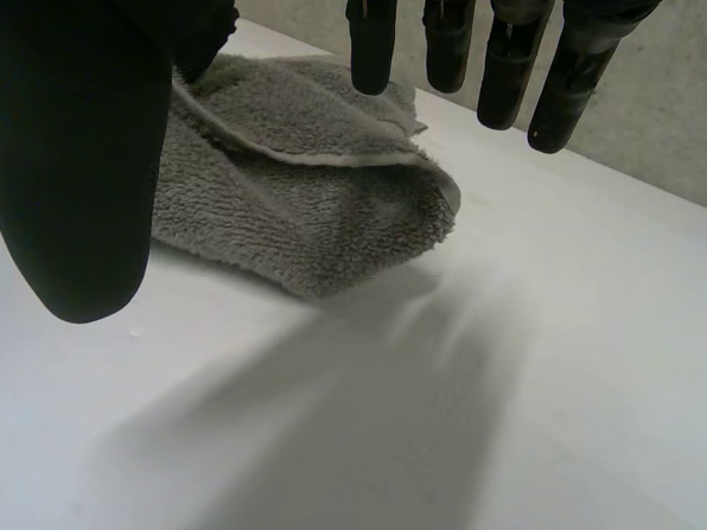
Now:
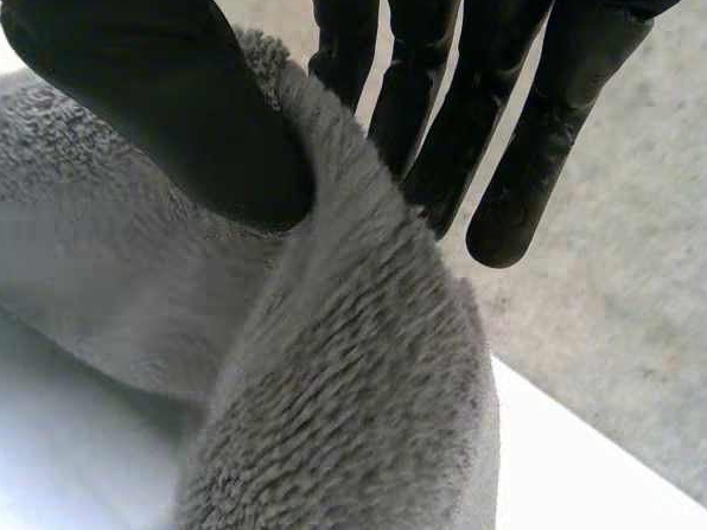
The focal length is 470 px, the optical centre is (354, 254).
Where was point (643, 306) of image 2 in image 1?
out of view
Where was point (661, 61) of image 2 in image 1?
out of view
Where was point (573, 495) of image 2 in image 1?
[700, 259]
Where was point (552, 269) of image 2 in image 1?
[649, 39]
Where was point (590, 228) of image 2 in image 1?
out of view
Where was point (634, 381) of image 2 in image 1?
out of view
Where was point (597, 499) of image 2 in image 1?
out of view
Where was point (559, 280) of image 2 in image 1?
[659, 49]
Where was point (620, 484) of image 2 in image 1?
out of view
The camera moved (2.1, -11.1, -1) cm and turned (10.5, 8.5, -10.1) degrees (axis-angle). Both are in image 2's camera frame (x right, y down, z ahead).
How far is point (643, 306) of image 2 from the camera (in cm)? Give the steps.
Match in image 1: out of view, so can't triangulate
Estimated depth ≈ 59.9 cm
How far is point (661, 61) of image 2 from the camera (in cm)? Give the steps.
Match in image 1: out of view, so can't triangulate
Estimated depth ≈ 56.5 cm
